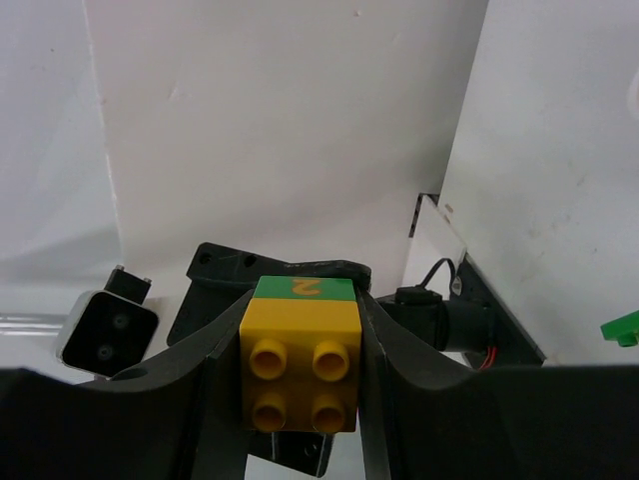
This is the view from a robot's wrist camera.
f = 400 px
Does the green brick at 303,288 lie beyond 0.08 m of the camera? Answer yes or no.
Yes.
Where along the depth axis is the spot at 9,308, counting from the camera? No need to be exact.
0.80 m.
How far is the yellow brick at 301,356 from me, looking through this camera? No need to be exact.
0.10 m.
camera to the spot at 233,109 distance pls
No need to be exact.
0.62 m.
Distance of the spot at 2,205 relative to the spot at 324,28? No need to be exact.
0.64 m.
